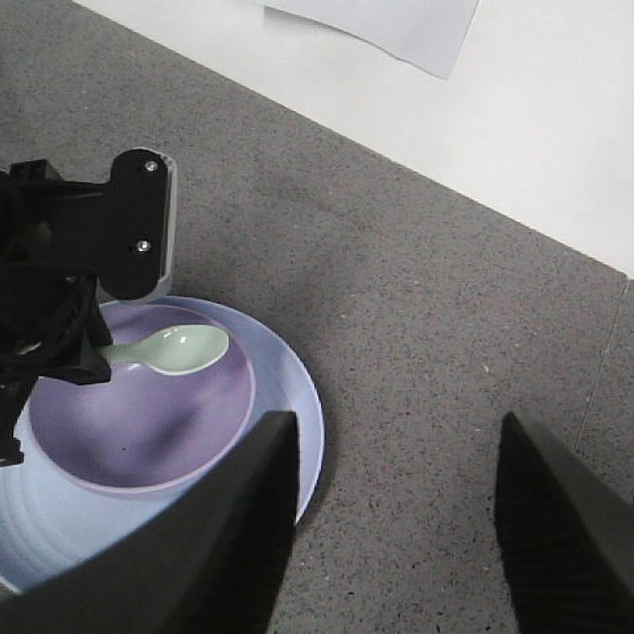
Work out how much the end effector should move sideways and vertically to point at the plate at (44,522). A rough figure will do. Reply in plain English.
The sideways and vertical offset from the gripper's axis to the plate at (44,522) is 0.22 m to the left and 0.20 m down.
how far do the fingers have to go forward to get to the plate at (44,522)
A rough figure will do. Reply in plain English.
Counting only the direction the gripper points, the plate at (44,522) is ahead of the jaw tips by 0.22 m.
Measure the gap from the fingertips to the lavender bowl. A rough figure will do. Reply in plain English.
The lavender bowl is located 0.38 m from the end effector's fingertips.
